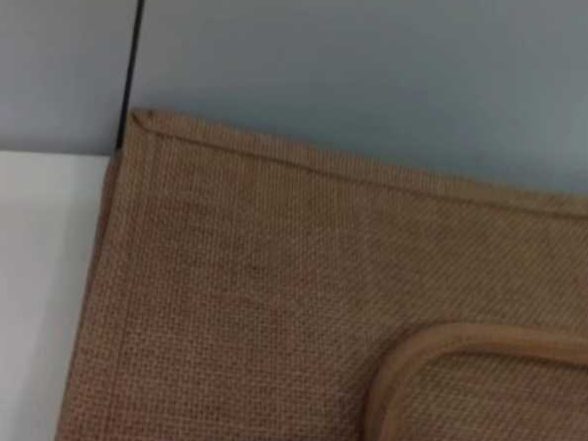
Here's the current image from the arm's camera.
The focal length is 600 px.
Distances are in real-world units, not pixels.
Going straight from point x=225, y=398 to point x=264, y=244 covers 7cm.
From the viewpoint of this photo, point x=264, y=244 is 26cm away.
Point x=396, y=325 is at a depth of 26cm.
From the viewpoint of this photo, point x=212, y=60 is 27cm away.
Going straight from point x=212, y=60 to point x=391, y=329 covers 14cm.
